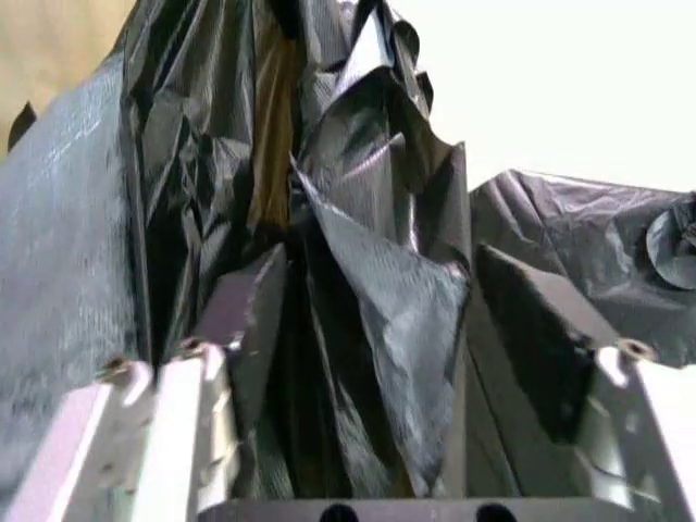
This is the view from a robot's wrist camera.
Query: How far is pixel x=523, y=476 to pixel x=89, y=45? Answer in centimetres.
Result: 66.0
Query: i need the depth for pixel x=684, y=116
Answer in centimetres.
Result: 35.7
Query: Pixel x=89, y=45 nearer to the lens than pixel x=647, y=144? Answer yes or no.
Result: no
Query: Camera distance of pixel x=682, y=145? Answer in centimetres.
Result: 35.2
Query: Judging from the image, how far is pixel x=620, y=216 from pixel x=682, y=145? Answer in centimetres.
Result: 8.3
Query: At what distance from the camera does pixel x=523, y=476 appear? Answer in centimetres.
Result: 34.1
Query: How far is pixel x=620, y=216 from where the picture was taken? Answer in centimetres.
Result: 35.1
